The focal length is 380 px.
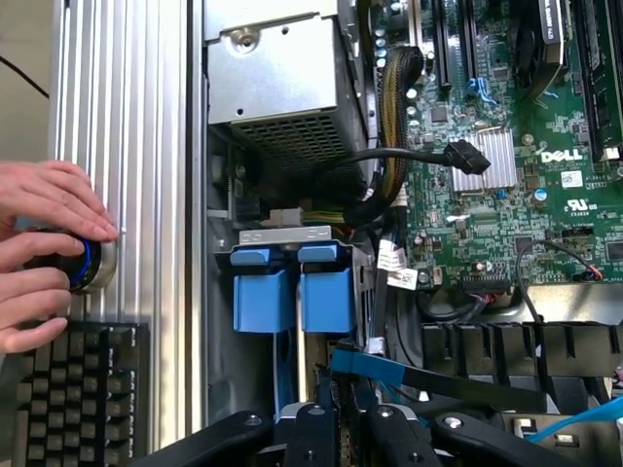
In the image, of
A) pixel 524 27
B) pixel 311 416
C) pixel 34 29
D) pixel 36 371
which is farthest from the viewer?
pixel 34 29

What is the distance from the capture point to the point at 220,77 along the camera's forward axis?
18.4 cm

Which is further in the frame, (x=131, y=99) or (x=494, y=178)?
(x=131, y=99)

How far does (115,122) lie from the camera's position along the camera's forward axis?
40.6 cm

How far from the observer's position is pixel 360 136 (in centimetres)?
26.0

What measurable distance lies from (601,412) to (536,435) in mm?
30

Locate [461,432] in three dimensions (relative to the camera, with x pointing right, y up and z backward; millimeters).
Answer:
(39, -50, -97)

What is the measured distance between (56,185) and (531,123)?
1.328 feet

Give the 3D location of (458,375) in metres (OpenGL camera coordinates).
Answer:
(0.082, -0.076, -0.211)

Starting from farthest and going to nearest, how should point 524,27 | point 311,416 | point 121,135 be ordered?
point 121,135
point 524,27
point 311,416

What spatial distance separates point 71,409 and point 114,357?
5.8cm

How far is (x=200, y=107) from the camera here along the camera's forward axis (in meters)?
0.182

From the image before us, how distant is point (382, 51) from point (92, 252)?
31.9 cm

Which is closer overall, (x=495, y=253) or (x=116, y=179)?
(x=495, y=253)

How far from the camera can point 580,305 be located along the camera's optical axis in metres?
0.282

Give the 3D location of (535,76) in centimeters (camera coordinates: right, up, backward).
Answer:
(14.4, 10.3, -24.2)

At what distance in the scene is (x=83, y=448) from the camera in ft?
1.081

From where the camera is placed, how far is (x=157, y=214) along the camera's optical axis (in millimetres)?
382

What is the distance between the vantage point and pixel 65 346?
13.65 inches

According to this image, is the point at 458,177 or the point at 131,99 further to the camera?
the point at 131,99

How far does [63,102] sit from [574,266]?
0.519 m

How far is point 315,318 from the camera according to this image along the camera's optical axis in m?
0.171

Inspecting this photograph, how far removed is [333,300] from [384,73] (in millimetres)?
145
